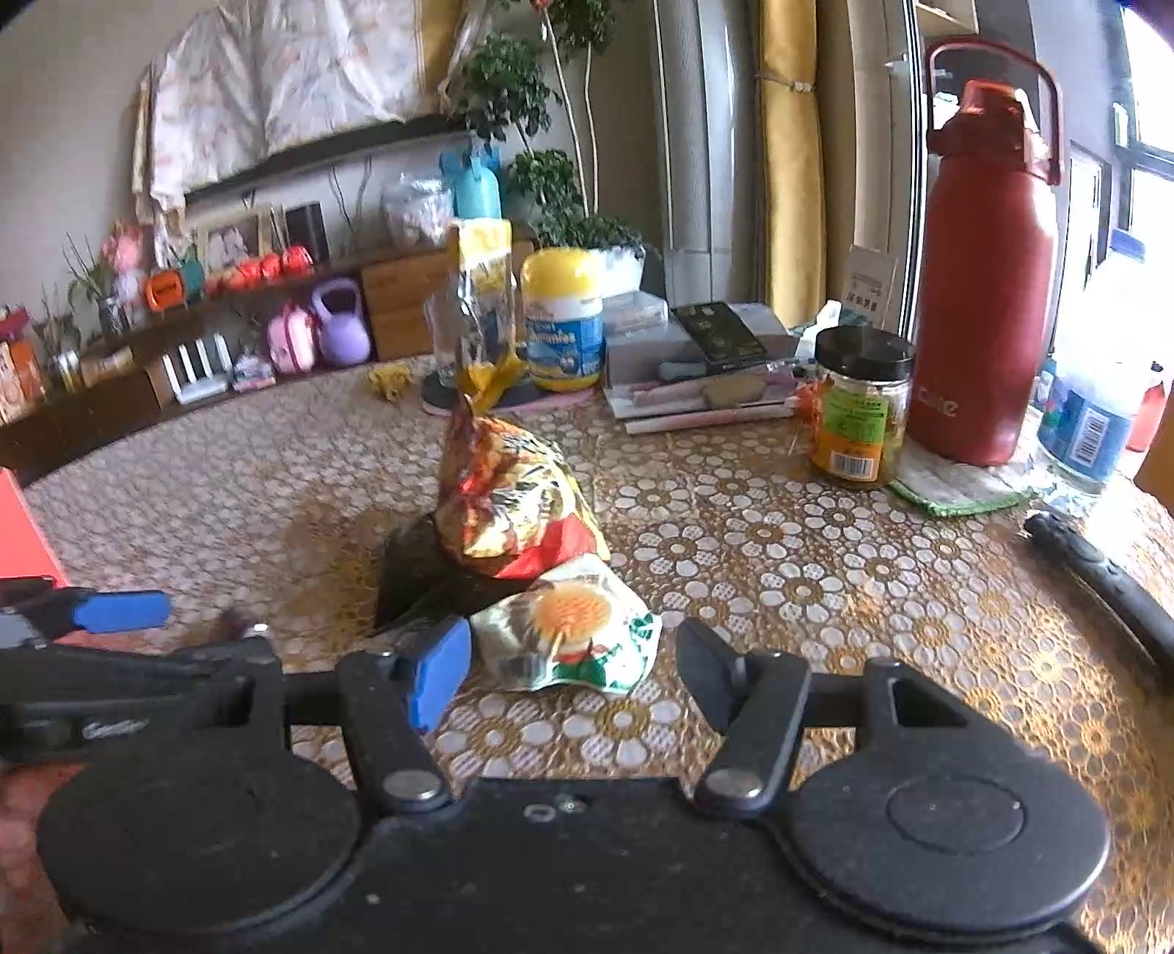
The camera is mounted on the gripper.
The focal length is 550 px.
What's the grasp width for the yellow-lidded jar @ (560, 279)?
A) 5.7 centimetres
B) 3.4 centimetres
A)
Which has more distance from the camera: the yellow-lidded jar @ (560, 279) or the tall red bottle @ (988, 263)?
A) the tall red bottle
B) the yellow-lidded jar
B)
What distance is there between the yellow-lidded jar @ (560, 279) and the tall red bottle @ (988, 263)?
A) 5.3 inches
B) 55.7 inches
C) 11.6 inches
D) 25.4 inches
C)
